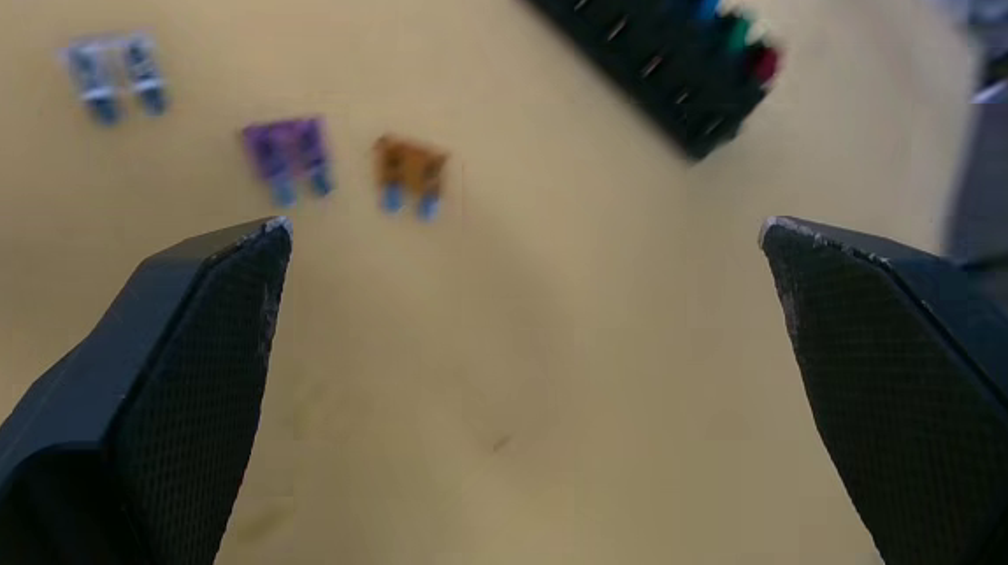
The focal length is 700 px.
Query: How much distance separates the camera from the grey fuse @ <113, 76>?
(1) 6 inches
(2) 4 inches
(3) 10 inches
Result: 1
Query: 1.7 inches of clearance, enough for the orange fuse @ <406, 167>?
(1) No
(2) Yes
Result: 2
Query: Depth to the purple fuse @ <280, 158>, please.
(1) 2 inches
(2) 4 inches
(3) 6 inches
Result: 3
Query: width check, the purple fuse @ <280, 158> vs 1.3 inches: is it wider
(1) No
(2) Yes
Result: 1
